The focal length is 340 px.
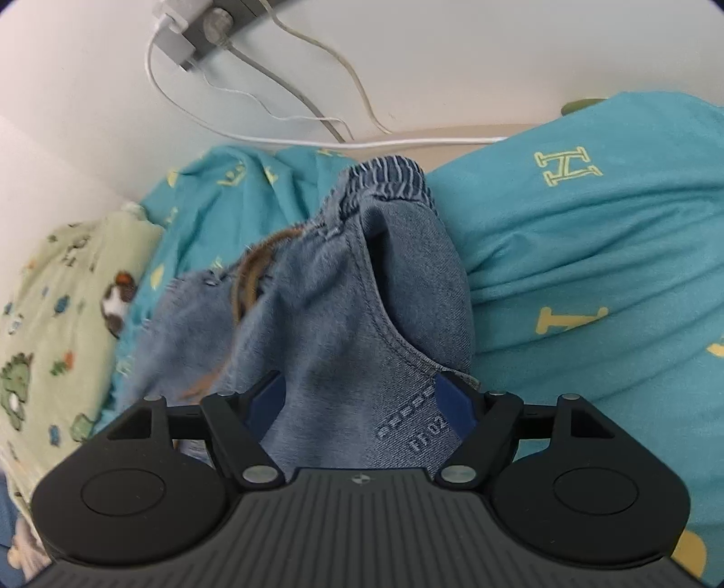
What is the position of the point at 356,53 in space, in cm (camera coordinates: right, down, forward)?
(-0.7, -24.8, 28.2)

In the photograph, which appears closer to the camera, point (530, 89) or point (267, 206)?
point (530, 89)

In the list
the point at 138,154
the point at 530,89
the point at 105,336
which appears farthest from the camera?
the point at 138,154

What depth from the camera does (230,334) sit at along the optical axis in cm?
23.6

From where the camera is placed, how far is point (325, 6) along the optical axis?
230mm

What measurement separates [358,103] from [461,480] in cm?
40.2

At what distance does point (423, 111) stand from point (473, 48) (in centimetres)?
10.8

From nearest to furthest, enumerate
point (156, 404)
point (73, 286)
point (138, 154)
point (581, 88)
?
1. point (156, 404)
2. point (581, 88)
3. point (73, 286)
4. point (138, 154)

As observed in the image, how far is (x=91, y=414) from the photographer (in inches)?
16.86

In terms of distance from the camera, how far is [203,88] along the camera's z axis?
0.380 meters

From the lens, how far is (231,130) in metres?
0.472

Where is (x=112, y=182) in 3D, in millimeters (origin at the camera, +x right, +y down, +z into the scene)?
(-853, -385, 866)

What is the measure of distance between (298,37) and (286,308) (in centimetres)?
29.2

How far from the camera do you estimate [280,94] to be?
1.207ft

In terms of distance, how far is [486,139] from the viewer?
0.883ft

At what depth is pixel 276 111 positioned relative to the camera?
403 mm

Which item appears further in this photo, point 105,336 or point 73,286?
point 73,286

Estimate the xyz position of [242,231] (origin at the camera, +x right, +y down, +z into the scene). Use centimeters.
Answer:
(-13.6, -7.1, 35.8)

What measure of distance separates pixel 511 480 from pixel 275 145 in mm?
522

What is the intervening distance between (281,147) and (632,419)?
0.523 m

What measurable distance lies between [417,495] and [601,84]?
0.347 meters

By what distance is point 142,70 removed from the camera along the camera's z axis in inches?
13.66

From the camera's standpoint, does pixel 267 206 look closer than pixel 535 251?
No
